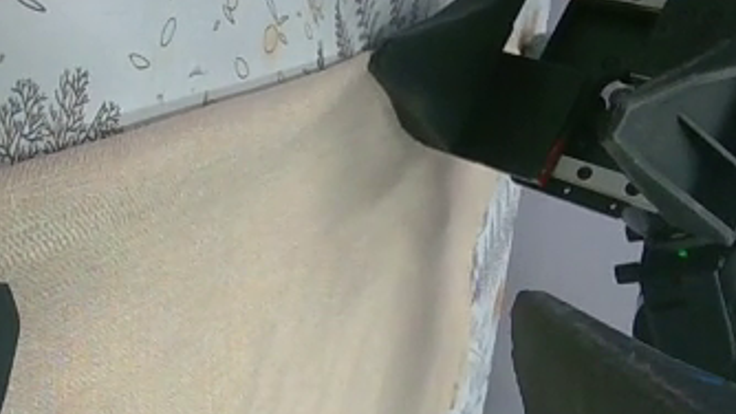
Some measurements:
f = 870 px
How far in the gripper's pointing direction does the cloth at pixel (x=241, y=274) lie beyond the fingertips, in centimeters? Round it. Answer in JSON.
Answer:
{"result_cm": 6}
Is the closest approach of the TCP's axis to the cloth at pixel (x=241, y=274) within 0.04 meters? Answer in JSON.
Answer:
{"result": false}
